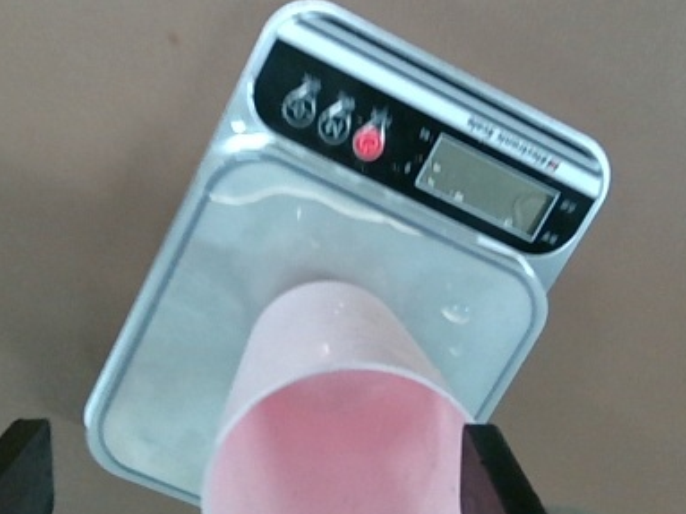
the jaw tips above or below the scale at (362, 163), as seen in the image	below
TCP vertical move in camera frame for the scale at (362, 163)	up
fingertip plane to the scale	10.4 centimeters
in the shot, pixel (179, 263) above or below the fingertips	above
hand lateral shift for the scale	right: 3.3 centimeters
